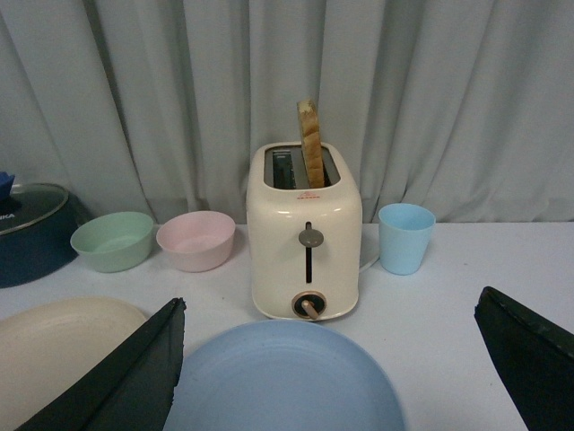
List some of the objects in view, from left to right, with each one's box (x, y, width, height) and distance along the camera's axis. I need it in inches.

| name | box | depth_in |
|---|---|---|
| beige plate | [0, 297, 146, 133] | 15.8 |
| dark blue pot | [0, 184, 78, 104] | 19.2 |
| green bowl | [70, 212, 83, 61] | 22.9 |
| pink bowl | [156, 211, 79, 61] | 23.0 |
| blue plate | [164, 321, 240, 110] | 14.3 |
| cream toaster | [247, 142, 115, 179] | 13.5 |
| bread slice | [297, 99, 28, 90] | 16.1 |
| light blue cup | [378, 203, 58, 72] | 18.2 |

